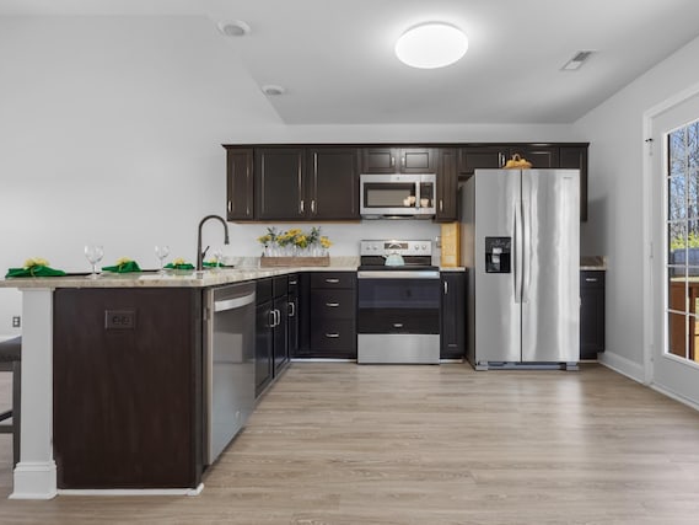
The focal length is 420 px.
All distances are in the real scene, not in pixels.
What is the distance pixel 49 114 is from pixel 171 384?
4458 millimetres

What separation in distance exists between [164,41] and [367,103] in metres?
2.41

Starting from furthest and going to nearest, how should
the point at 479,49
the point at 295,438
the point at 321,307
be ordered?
the point at 321,307 > the point at 479,49 > the point at 295,438

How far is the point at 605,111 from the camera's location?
153 inches

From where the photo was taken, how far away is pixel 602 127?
12.9 ft

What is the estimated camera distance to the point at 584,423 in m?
2.42

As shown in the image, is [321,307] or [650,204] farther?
[321,307]

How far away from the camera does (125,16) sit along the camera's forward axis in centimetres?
452

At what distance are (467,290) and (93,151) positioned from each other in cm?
425

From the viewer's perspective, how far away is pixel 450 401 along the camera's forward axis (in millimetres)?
2846

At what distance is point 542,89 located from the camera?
3.53 m

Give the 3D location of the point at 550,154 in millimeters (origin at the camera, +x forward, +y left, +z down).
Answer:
(4169, -2022, -1083)

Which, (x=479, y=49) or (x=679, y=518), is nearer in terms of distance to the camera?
(x=679, y=518)

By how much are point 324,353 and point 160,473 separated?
96.4 inches

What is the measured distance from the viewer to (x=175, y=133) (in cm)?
464

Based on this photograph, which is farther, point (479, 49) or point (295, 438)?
point (479, 49)

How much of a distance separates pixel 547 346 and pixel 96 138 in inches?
200

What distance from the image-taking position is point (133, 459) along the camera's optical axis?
169cm

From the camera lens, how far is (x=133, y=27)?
4545 mm

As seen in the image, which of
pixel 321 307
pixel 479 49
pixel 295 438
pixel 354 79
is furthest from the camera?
pixel 321 307

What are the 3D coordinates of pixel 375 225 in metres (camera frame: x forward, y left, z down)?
(4.59, -0.28, -0.40)

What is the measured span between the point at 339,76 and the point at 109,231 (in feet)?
10.2

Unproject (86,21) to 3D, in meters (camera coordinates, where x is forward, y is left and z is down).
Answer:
(4.58, 2.81, -2.58)
